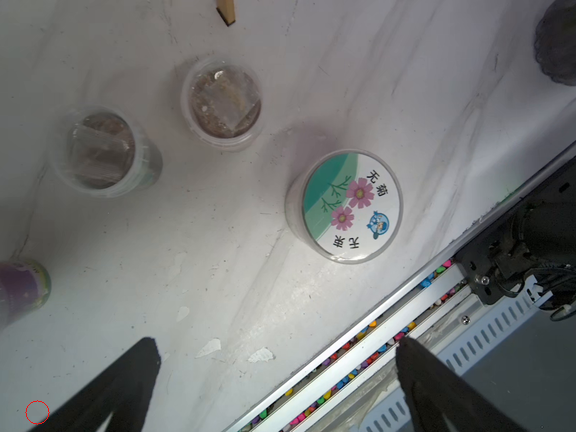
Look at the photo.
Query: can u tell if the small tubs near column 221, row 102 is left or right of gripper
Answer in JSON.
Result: {"answer": "left"}
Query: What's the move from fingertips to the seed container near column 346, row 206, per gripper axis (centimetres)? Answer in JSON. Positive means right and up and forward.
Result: {"right_cm": 5.1, "up_cm": 0.8, "forward_cm": 10.6}
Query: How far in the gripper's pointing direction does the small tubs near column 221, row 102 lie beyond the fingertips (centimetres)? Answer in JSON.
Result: {"answer_cm": 15.6}
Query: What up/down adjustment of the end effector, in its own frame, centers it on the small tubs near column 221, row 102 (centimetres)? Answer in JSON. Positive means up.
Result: {"up_cm": 7.4}
